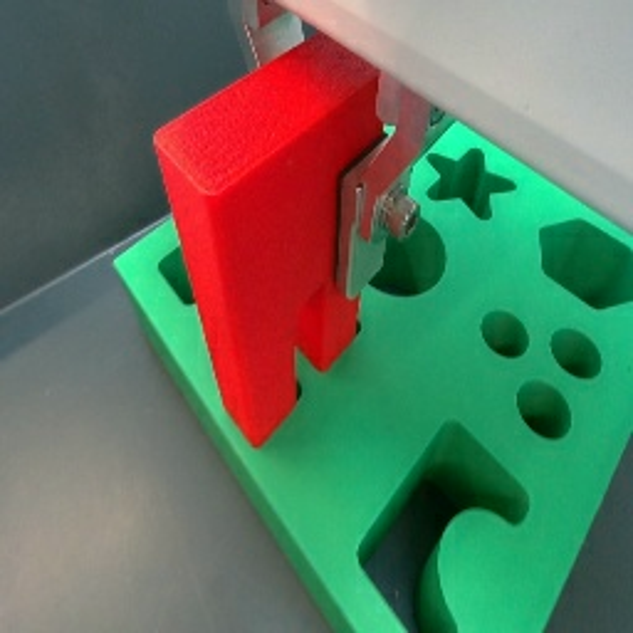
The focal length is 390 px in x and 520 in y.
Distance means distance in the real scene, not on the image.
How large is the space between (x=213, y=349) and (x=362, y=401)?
68 millimetres

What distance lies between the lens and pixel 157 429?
220mm

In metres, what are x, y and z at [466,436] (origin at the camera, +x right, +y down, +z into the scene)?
(0.066, 0.038, 0.163)

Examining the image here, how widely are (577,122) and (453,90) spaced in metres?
0.021

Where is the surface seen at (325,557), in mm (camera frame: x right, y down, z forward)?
(6, 66, 139)

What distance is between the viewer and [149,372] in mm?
238

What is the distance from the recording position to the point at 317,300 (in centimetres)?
15.4

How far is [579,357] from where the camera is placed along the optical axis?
18.7 cm

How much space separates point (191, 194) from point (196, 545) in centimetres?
14.6

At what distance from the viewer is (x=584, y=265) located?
9.11 inches

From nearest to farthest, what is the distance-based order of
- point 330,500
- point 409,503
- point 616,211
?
point 616,211 < point 330,500 < point 409,503

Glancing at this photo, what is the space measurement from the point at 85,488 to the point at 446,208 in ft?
0.766

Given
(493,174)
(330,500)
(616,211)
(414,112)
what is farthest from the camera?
(493,174)

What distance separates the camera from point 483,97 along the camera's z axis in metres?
0.070

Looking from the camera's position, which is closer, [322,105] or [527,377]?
[322,105]

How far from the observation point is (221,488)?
203mm

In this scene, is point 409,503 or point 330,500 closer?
point 330,500

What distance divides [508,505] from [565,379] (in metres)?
0.051

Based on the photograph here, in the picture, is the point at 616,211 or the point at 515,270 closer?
the point at 616,211

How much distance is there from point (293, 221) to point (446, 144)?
189 mm

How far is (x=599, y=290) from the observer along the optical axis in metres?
0.230

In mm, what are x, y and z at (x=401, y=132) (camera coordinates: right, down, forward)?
(26, -39, 109)

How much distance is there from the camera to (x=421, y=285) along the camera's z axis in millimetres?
248
